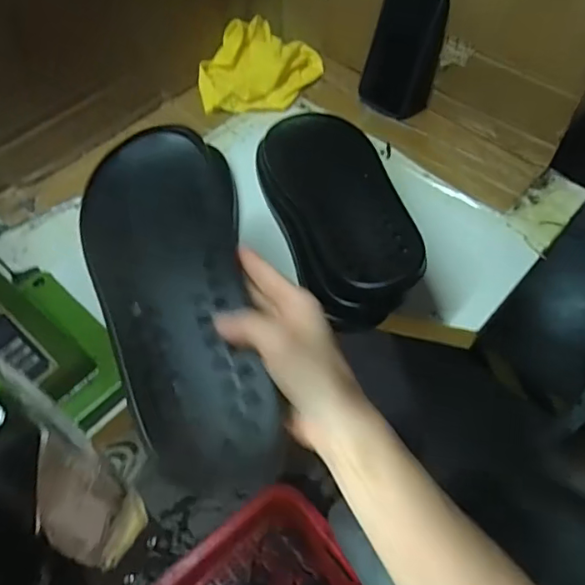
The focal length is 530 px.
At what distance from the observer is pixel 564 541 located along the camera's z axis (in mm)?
1064

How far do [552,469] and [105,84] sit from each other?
3.551ft

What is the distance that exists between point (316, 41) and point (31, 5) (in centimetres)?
38.6

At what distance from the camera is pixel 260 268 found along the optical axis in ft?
1.25

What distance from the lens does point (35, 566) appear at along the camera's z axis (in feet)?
0.47

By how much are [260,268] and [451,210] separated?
0.34m

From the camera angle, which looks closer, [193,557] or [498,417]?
[193,557]

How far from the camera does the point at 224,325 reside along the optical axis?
34.9 cm

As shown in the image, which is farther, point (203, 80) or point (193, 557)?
point (193, 557)

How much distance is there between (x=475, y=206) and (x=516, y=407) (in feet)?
2.29

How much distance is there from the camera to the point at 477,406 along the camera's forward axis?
1.22 metres

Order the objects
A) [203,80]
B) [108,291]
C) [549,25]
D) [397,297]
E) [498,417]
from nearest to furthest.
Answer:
[108,291]
[397,297]
[549,25]
[203,80]
[498,417]

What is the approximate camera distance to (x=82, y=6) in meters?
0.61

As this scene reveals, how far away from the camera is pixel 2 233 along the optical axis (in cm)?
62.1

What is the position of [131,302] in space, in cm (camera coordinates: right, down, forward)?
(-11.3, 0.7, 37.2)

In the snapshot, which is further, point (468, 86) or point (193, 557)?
point (193, 557)

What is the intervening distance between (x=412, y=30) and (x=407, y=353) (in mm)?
833

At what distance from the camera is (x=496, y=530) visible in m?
1.17

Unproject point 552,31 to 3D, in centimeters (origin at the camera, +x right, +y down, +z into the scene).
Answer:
(27.9, -28.1, 55.9)

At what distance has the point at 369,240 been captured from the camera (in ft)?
1.68

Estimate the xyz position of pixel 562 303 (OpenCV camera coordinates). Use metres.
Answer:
(0.732, 0.030, 1.413)

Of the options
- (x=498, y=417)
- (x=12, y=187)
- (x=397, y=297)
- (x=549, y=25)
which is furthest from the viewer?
(x=498, y=417)

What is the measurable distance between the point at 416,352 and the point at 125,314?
41.05 inches
